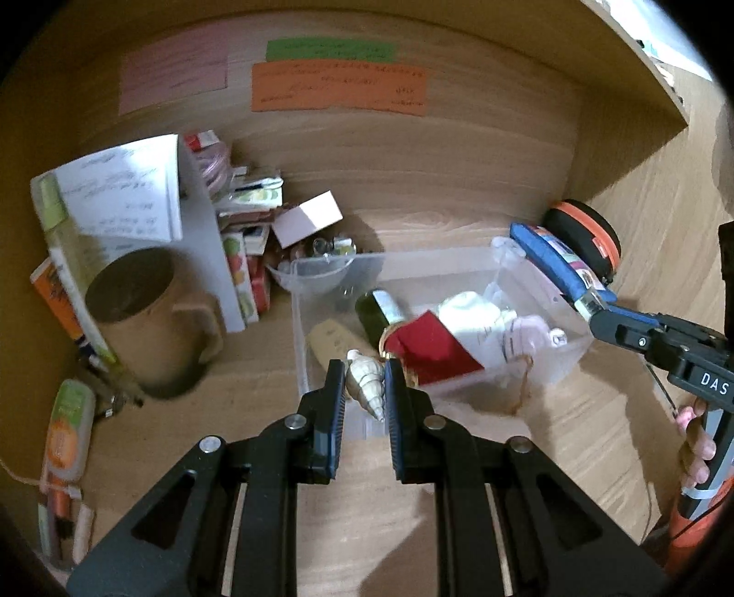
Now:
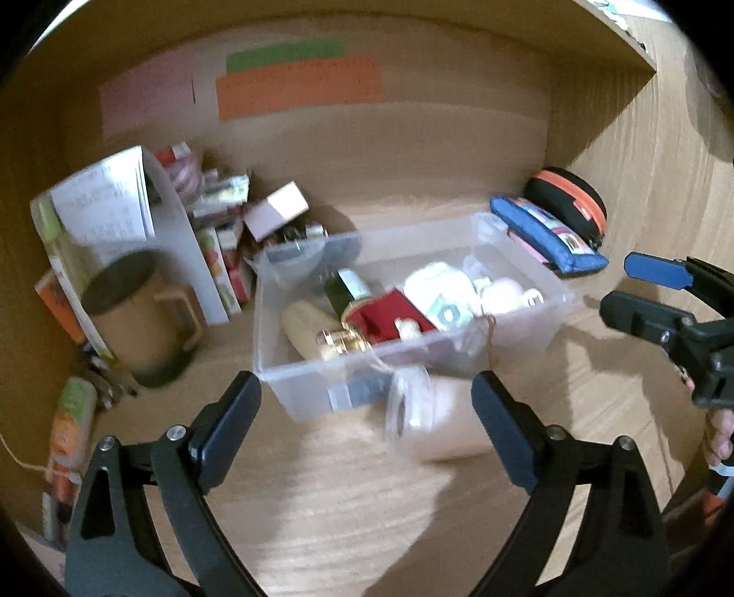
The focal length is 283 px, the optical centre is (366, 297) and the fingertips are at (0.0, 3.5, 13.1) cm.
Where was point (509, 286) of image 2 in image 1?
[537, 323]
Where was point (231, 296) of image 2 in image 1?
[251, 305]
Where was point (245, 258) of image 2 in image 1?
[268, 266]
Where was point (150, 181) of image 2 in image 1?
[179, 174]
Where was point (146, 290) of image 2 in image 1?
[165, 297]
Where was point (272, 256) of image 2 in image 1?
[300, 268]
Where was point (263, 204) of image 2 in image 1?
[295, 210]
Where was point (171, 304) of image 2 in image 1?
[191, 314]
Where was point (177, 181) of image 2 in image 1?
[205, 175]
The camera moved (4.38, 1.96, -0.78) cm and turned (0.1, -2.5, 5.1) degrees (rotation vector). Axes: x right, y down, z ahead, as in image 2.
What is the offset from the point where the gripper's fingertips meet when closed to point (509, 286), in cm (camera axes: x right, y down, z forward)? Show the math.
Same point in image 1: (537, 323)
Lens distortion: too large to triangulate
Depth by eye ≈ 22.7 cm
Right of the camera ≈ 12.6 cm
Down from the camera ≈ -0.9 cm
Offset = (right, down, depth) − fingertips = (12.6, -0.9, 22.7) − (0.0, 3.5, 13.1) = (12.6, -4.4, 9.6) cm
Between the fingers? no
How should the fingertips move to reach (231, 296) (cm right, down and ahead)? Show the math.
Same point in image 1: (251, 305)
Lens distortion: too large to triangulate
Depth by eye ≈ 29.1 cm
Right of the camera ≈ -15.1 cm
Down from the camera ≈ -0.1 cm
Offset = (right, down, depth) − fingertips = (-15.1, -0.1, 29.1) − (0.0, 3.5, 13.1) = (-15.1, -3.6, 16.0) cm
Between the fingers? no
